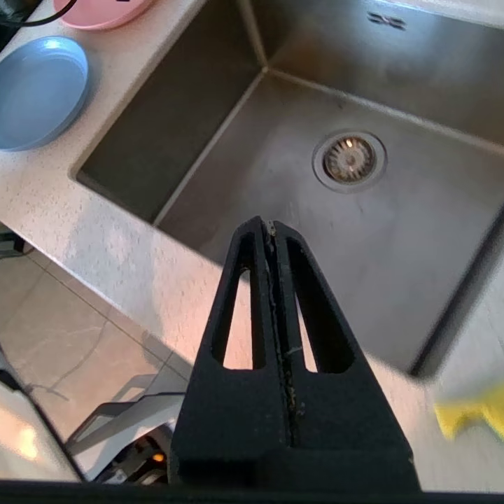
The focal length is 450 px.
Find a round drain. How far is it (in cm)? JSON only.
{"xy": [349, 156], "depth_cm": 75.3}
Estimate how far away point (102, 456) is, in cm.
112.7
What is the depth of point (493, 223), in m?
0.646
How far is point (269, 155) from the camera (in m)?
0.795
